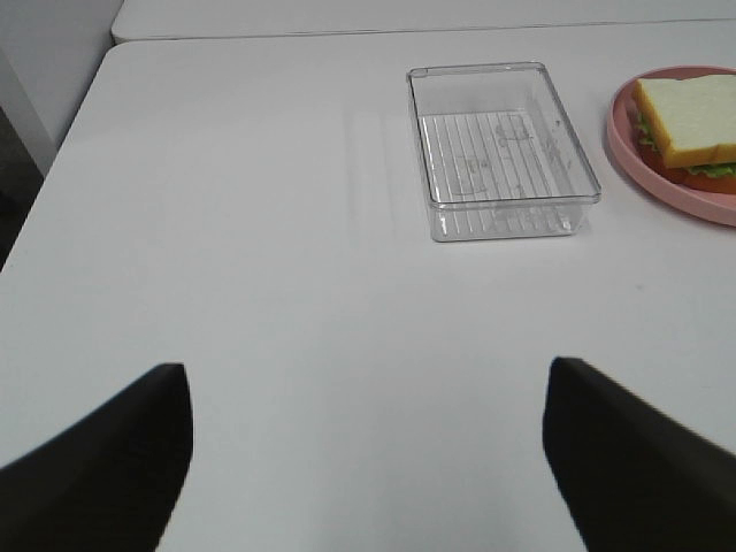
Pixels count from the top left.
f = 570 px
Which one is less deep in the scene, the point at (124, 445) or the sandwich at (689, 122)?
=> The point at (124, 445)
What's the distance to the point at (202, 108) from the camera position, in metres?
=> 0.593 m
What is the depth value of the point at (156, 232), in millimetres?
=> 480 mm
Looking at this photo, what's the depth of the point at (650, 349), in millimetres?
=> 404 mm
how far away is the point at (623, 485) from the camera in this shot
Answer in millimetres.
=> 90 mm
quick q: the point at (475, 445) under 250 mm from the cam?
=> No
